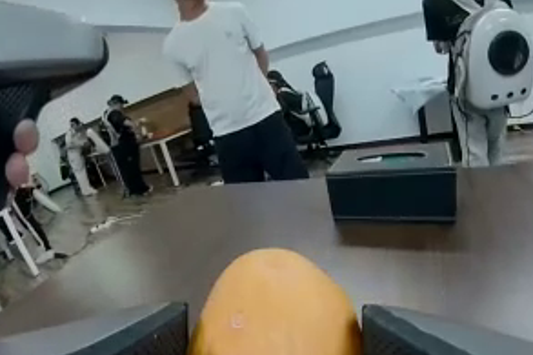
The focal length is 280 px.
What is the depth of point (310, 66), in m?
3.662
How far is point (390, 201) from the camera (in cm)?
43.8
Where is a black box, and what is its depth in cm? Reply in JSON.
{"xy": [390, 190], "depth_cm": 43.1}
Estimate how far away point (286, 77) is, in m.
3.854
